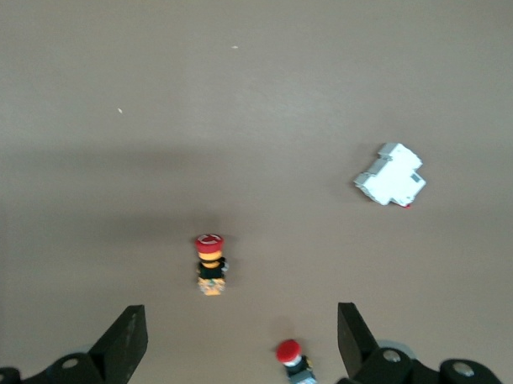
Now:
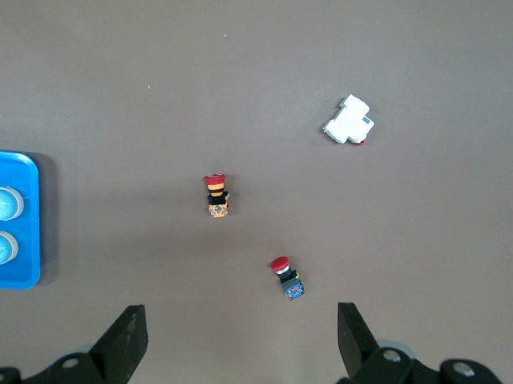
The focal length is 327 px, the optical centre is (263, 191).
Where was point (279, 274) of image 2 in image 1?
[287, 366]
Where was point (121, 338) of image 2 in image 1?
on the gripper
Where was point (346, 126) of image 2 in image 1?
[390, 185]
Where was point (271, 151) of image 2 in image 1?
[286, 207]
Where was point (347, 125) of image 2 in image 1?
[391, 183]
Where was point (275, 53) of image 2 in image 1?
[301, 77]
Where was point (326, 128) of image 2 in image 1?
[364, 185]
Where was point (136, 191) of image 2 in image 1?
[96, 253]
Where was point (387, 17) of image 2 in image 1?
[448, 42]
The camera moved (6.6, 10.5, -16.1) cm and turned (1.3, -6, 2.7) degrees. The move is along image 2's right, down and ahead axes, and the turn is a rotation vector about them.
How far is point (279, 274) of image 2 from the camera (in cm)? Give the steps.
Same point in image 1: (287, 366)
Lens distortion: small
Corrected for the turn = (287, 366) rotated by (-1.3, 6, -2.7) degrees = (331, 376)
Parallax in y = 376 − 274 = 102 px
Pixels from centre = 376 − 191 = 185 px
Depth = (focal length × move down − pixels from centre × move ahead) / parallax = (327 × 10.5 − 185 × (-16.1)) / 102 = (3433.5 − (-2978.5)) / 102 = 6412 / 102 = 62.9 cm
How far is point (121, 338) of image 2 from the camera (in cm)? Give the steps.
Same point in image 1: it moves with the camera, so can't triangulate
Depth ≈ 12.2 cm
